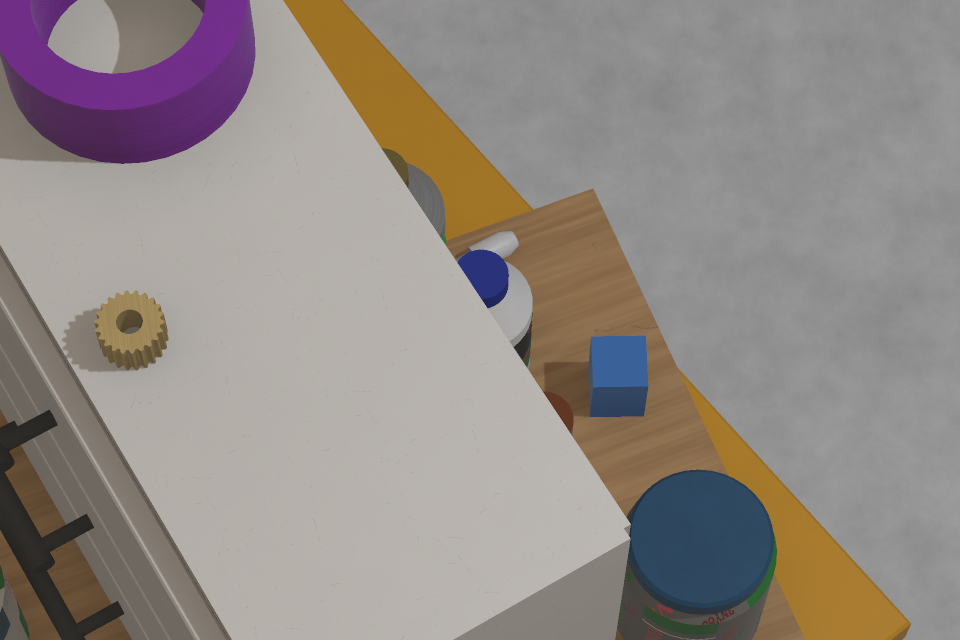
Q: need distance the gear at (128, 317) to the block at (618, 376)
A: 0.45 m.
Q: Straight-line distance, the jar at (697, 560) to the point at (57, 13)?
A: 0.45 m.
Q: How far from the point at (641, 568) is the point at (244, 15)?
A: 0.41 m.
Q: Tell me the distance from the viewpoint to the gear at (128, 317).
A: 1.16 m.
Q: Compared with the point at (641, 568), is the point at (57, 13) closer to the camera? True or false?
A: True.
